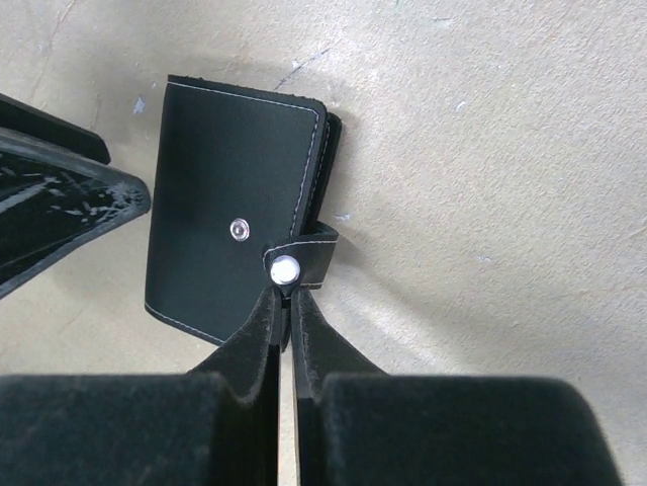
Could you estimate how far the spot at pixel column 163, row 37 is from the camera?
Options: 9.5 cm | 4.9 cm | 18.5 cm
18.5 cm
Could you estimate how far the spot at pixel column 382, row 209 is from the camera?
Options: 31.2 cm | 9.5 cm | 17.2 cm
17.2 cm
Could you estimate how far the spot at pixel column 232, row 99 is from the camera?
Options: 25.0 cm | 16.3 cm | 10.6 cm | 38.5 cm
16.3 cm
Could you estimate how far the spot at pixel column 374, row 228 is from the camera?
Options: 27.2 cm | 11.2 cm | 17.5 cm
17.5 cm
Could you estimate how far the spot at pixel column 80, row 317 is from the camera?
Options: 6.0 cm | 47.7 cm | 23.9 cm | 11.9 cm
23.9 cm
